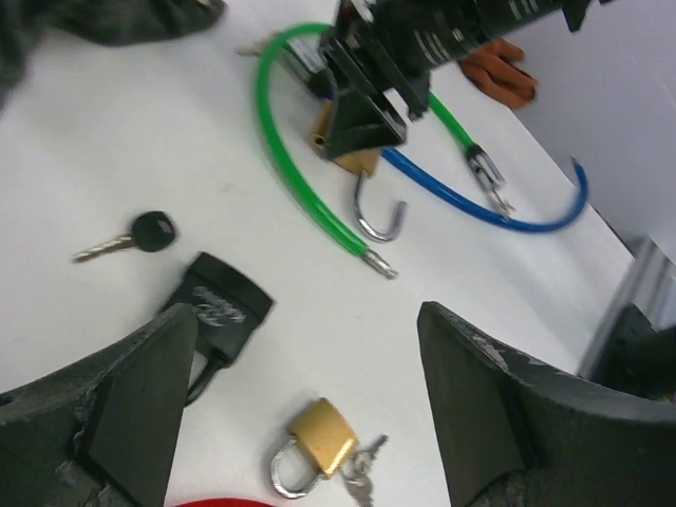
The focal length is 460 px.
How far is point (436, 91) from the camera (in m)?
0.58
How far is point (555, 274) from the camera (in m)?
0.51
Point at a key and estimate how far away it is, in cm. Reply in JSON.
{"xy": [152, 231], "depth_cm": 28.8}
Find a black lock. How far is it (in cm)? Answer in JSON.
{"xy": [232, 305], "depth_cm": 26.7}
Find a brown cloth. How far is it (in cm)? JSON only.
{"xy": [503, 81], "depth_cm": 65.1}
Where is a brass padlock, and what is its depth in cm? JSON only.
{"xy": [323, 435], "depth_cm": 27.1}
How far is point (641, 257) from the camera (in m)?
0.64
